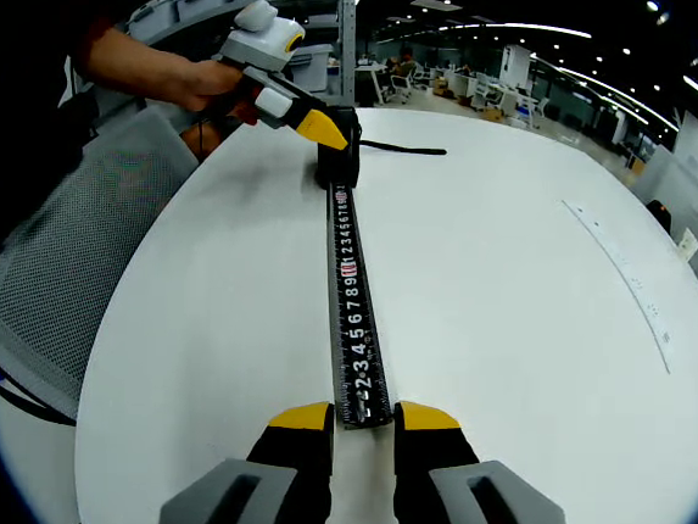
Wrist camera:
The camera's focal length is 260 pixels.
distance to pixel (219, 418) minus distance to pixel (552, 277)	-69mm.
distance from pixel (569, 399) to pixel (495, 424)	68mm.
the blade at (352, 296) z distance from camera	163mm.
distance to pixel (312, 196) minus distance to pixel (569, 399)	161mm.
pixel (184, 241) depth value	228mm.
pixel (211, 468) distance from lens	94mm.
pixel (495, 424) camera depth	110mm.
